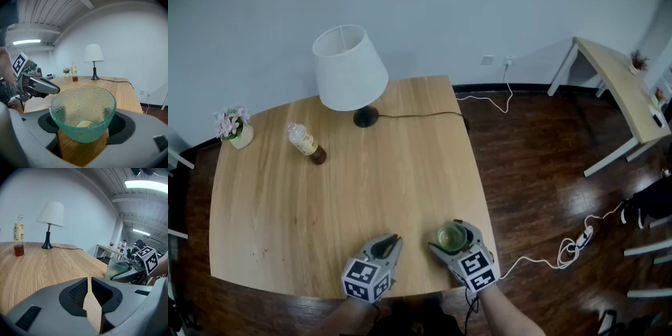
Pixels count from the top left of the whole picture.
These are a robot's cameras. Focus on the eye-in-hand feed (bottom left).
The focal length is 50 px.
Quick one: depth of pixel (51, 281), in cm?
It's roughly 13.3 centimeters from the lens.
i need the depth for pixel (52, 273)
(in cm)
I'd say 16.3 centimeters.
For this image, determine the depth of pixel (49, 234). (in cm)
Depth: 33.1 centimeters.
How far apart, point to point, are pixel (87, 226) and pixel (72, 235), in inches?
I'd say 18.8 inches.
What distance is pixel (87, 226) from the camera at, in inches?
About 47.8 inches from the camera.
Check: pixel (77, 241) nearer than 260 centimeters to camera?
Yes.
